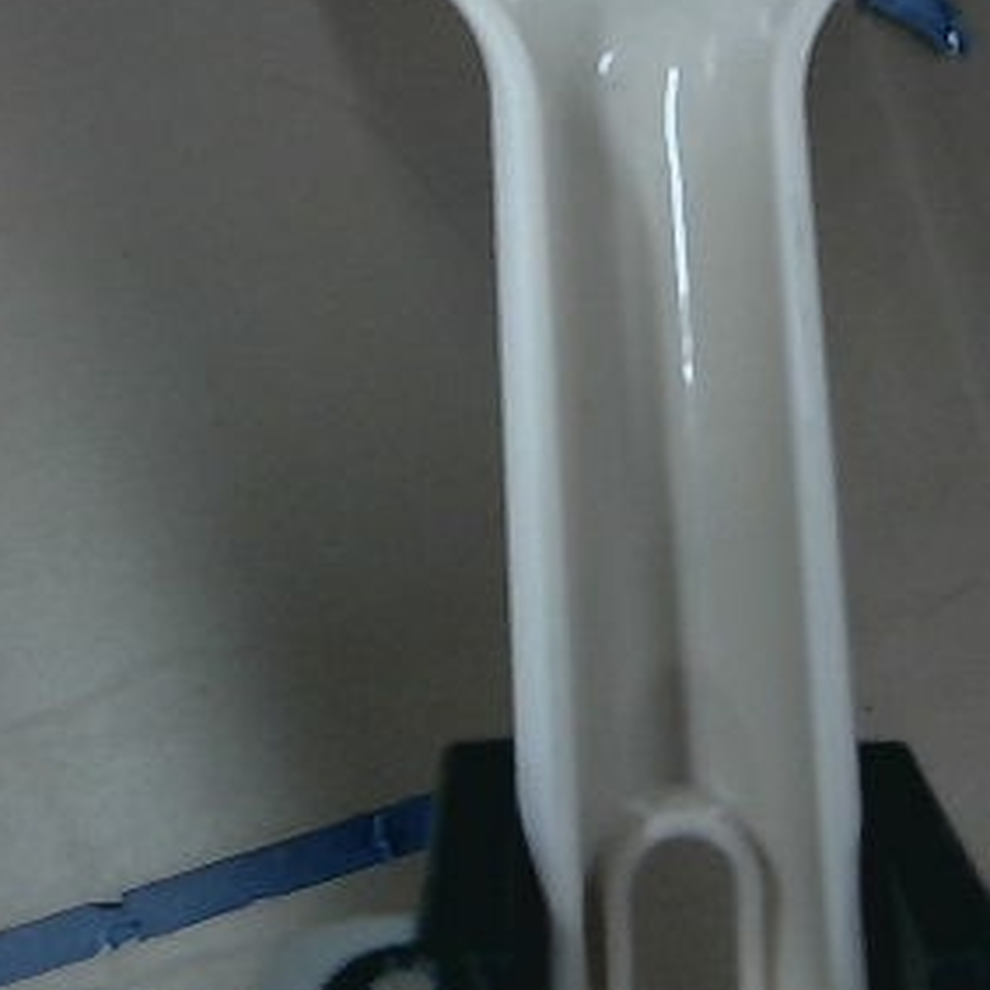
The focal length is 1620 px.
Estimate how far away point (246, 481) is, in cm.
30.8
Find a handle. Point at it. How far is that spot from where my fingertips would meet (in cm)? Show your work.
Where the fingertips would meet: pixel (677, 847), depth ≈ 16.0 cm
Handle: pixel (676, 599), depth ≈ 14.9 cm
Forward = object depth - fingertip depth = 14.9 - 16.0 = -1.1 cm
Right of the fingertips ≈ -0.1 cm
Down from the fingertips ≈ -2.7 cm
Distance = √(forward² + right² + down²) = √((-1.1)² + (-0.1)² + (-2.7)²) = 2.9 cm
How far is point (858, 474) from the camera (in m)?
0.310
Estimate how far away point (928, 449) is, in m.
0.310
